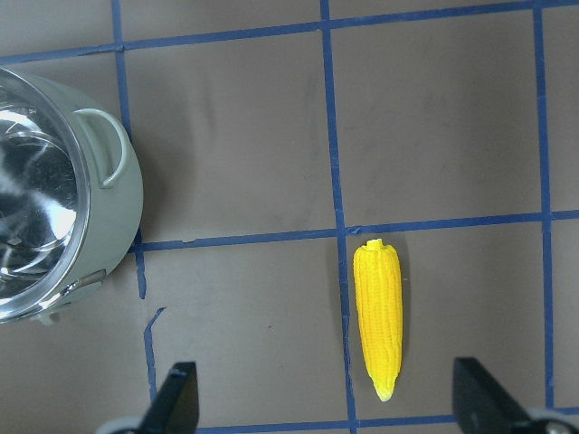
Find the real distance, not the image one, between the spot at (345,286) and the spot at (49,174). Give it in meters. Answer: Looks like 0.358 m.
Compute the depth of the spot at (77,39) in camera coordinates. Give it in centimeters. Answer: 49.4 cm from the camera.
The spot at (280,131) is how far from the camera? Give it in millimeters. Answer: Estimated at 492 mm.
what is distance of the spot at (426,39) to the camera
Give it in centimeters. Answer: Depth: 47.5 cm.
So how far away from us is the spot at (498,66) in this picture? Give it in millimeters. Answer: It's roughly 474 mm from the lens.
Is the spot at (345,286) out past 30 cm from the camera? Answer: Yep
